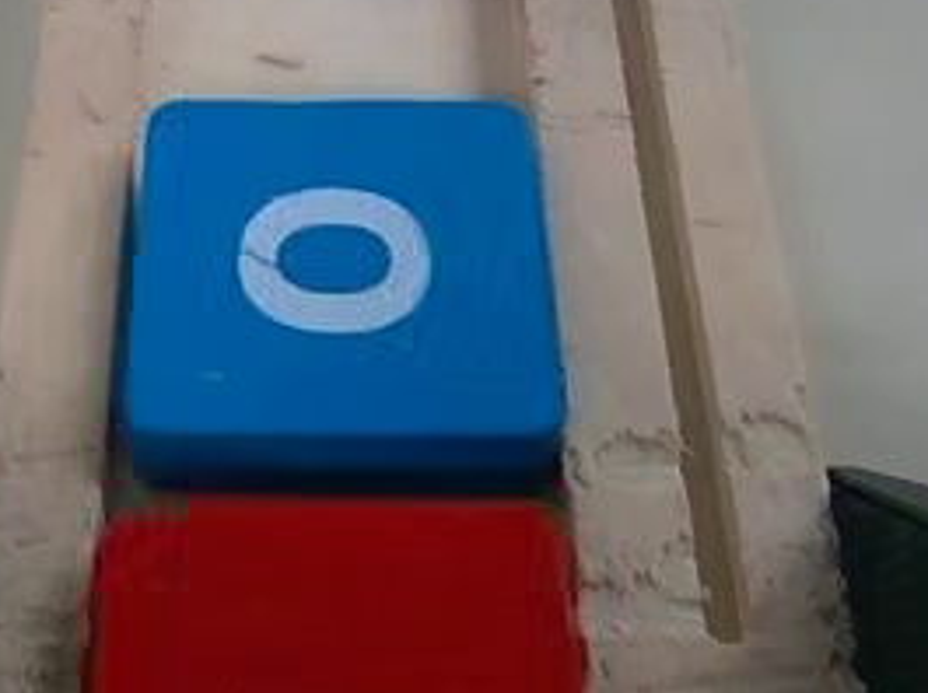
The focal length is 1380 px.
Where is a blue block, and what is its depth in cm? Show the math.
Location: (344, 316)
Edge pixels: (131, 292), (551, 292)
Apparent size = 551 - 131 = 420 px
True size ≈ 3.1 cm
Distance = focal length · true size / apparent size = 1380 · 3.1 / 420 = 10.2 cm
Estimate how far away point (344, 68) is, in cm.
12.7
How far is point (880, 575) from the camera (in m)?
0.090
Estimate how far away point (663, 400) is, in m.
0.103
